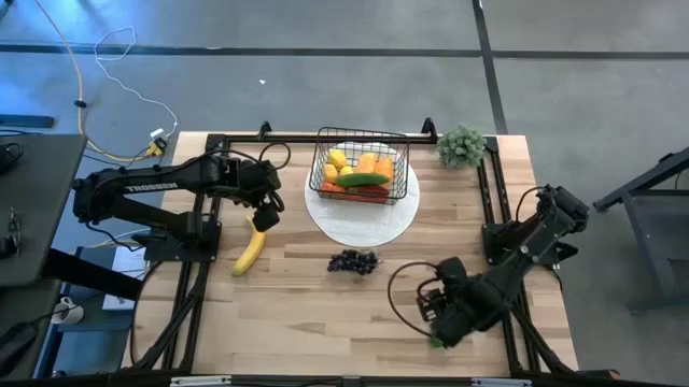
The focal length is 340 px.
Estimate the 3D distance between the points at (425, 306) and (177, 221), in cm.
64.4
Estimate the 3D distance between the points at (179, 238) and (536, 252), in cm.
82.3
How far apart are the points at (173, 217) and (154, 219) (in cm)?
6.1
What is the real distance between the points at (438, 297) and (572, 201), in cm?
33.1
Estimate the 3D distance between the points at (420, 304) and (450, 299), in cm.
6.5
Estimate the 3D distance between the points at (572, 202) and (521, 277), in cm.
20.0
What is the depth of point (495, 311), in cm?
57.0
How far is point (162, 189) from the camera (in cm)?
69.2
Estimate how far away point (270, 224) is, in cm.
82.8
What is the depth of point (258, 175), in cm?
72.9
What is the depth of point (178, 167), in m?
0.691
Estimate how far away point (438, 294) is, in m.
0.771
